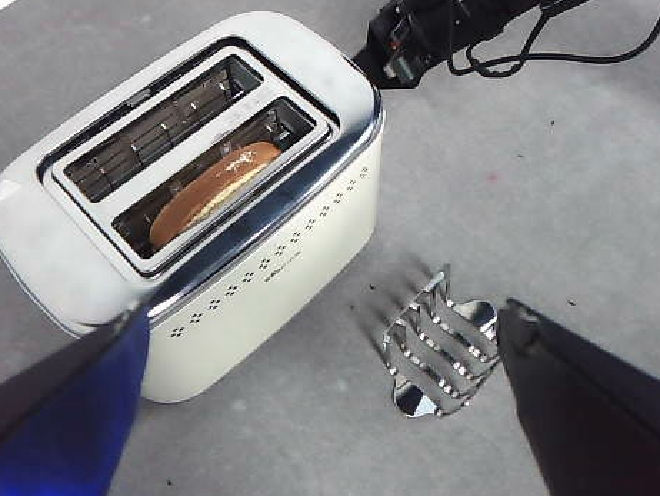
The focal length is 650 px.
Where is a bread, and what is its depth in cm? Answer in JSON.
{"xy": [223, 177], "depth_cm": 40.5}
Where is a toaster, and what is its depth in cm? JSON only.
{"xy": [77, 206], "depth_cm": 39.4}
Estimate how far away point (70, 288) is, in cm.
36.8
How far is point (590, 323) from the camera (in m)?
0.532
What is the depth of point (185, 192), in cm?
40.7
